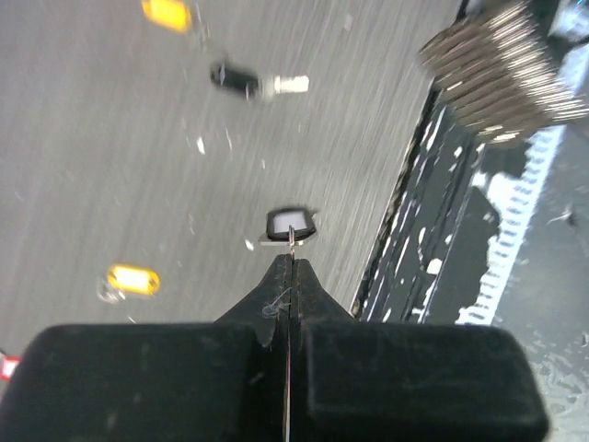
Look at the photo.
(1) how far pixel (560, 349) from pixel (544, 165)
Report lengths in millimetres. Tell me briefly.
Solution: As the crow flies, pixel (560, 349) to pixel (544, 165) is 185mm.
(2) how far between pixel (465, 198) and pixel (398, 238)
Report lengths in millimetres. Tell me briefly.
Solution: Going straight from pixel (465, 198) to pixel (398, 238) covers 75mm.
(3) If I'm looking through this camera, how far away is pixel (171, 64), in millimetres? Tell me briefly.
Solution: The camera depth at pixel (171, 64) is 344mm.
